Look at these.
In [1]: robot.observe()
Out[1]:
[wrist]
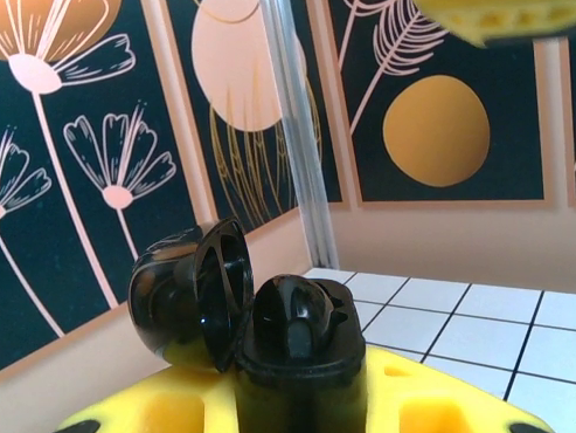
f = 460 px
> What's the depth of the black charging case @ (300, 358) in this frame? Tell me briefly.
6.4 cm, roughly.
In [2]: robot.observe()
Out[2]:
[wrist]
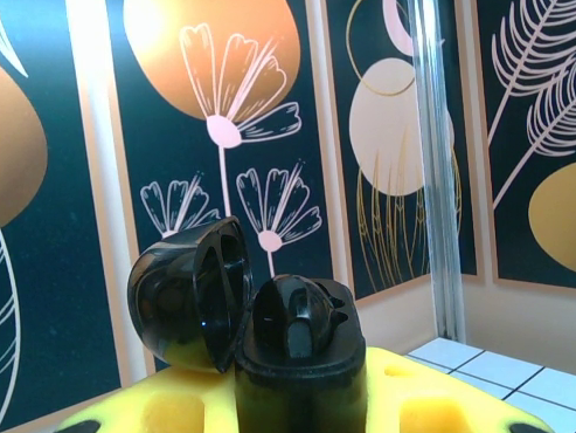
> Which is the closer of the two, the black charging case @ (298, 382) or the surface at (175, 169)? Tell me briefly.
The black charging case @ (298, 382) is nearer the lens.
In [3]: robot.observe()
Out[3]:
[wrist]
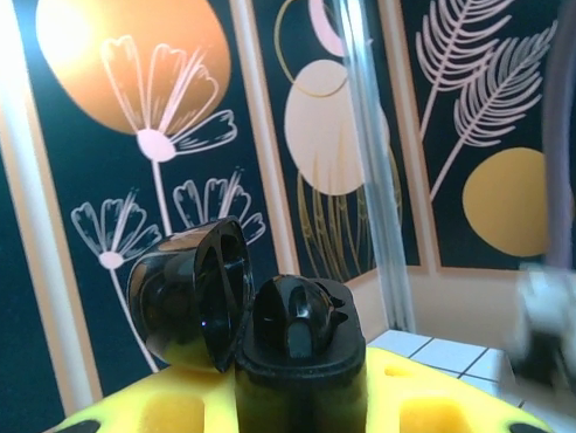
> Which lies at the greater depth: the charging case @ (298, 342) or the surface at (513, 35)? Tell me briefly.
Farther: the surface at (513, 35)
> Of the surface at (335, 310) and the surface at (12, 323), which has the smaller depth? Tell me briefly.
That would be the surface at (335, 310).
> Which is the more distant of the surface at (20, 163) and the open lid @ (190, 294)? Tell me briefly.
The surface at (20, 163), it's more distant.
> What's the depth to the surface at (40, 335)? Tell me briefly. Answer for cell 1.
53.1 cm or so.
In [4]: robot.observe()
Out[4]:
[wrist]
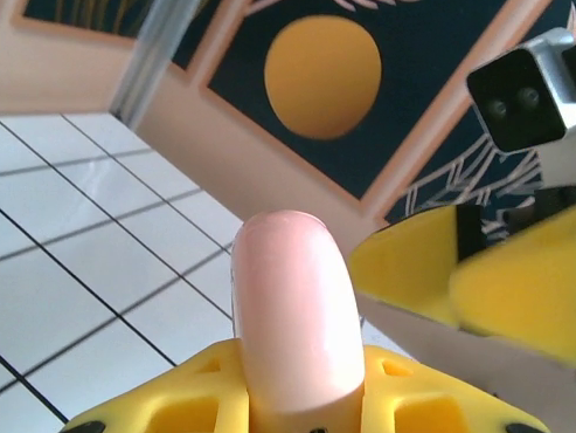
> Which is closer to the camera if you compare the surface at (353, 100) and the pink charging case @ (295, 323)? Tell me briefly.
The pink charging case @ (295, 323), by the look of it.
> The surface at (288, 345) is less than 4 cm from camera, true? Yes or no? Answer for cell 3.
no
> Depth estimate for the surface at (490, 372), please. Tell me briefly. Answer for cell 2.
It's roughly 71.4 cm from the lens.
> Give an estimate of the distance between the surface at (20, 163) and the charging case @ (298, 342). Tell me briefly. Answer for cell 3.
Close to 54.0 cm.
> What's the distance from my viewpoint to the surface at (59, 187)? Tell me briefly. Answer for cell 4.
Estimated at 50.8 cm.
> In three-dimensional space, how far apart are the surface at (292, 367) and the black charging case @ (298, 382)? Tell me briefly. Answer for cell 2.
Best guess: 0.2 cm.
